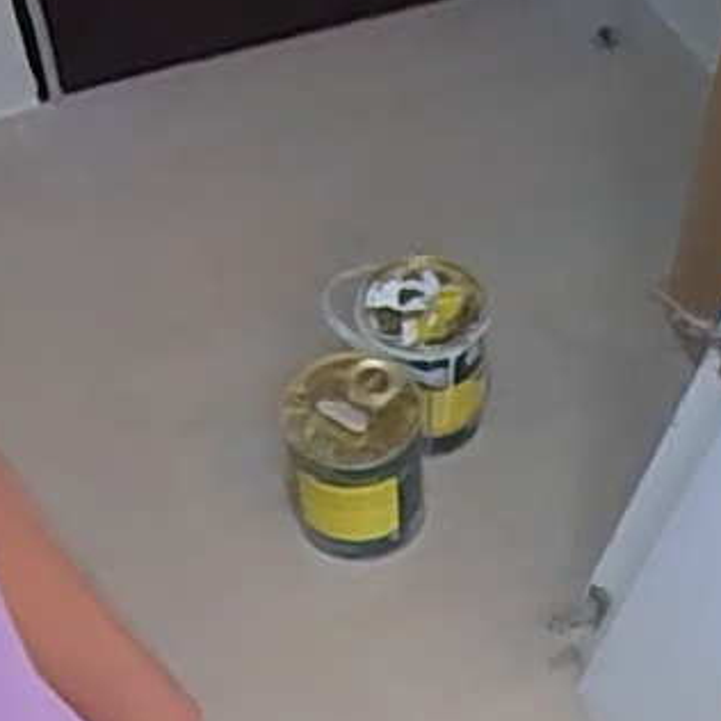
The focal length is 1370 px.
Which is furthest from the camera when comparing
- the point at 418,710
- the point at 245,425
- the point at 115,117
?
the point at 115,117

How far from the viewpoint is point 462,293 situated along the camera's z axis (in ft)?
5.123

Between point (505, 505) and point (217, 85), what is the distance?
80.2 cm

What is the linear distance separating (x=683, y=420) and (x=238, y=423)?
658 millimetres

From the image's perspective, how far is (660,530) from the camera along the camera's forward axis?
1.344 meters

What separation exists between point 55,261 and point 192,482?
0.380 m

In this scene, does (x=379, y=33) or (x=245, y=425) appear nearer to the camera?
(x=245, y=425)

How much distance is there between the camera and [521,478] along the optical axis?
1601mm

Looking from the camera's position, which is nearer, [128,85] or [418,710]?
[418,710]

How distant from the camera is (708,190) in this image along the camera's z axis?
1.998 m

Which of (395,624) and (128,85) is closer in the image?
(395,624)

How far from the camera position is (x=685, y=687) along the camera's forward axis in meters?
1.324

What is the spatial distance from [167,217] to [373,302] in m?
0.485

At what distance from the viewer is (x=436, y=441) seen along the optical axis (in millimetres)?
1652

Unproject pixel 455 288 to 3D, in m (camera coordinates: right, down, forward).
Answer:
(0.109, -0.083, 1.564)

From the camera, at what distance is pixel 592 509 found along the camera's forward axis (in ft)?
5.147

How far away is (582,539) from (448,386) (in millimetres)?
233

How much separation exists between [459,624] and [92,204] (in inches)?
31.10

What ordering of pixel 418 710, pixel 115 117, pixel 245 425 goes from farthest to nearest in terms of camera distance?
pixel 115 117 → pixel 245 425 → pixel 418 710

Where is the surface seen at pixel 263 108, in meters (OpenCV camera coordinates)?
(-0.143, -0.372, 2.017)

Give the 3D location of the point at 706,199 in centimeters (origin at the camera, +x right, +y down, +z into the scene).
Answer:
(51.1, -23.8, 199.8)

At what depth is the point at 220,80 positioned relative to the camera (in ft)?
6.650

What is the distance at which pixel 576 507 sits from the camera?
156.7cm
